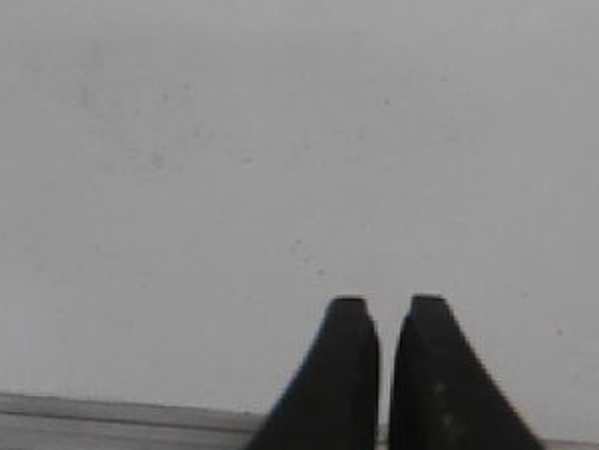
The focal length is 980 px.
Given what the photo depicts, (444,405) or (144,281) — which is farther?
(144,281)

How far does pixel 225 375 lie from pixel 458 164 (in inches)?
2.03

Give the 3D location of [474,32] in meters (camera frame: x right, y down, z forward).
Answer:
(0.031, -0.033, 0.168)

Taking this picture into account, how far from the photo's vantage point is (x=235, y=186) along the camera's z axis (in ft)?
0.551

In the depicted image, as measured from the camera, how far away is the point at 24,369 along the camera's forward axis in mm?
166

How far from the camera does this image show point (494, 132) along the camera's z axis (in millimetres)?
167

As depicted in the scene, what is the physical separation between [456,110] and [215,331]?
0.179 ft

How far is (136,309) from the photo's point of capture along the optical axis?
166 mm

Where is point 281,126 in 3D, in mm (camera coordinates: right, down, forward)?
(-3, -17, 169)

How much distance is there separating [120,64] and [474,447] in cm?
11.1

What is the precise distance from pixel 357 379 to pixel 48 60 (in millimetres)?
103

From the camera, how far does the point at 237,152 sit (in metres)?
0.169

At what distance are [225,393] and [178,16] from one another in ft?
0.212

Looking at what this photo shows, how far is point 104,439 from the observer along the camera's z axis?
15.3 cm

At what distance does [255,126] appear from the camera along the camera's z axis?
0.169 metres

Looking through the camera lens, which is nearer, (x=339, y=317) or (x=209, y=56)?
(x=339, y=317)

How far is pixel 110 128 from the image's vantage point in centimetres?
17.2

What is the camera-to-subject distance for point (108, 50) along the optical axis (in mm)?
174

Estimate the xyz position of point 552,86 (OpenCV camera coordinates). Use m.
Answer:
(0.044, -0.024, 0.166)

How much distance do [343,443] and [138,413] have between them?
3.06 inches

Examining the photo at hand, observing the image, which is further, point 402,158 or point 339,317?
point 402,158
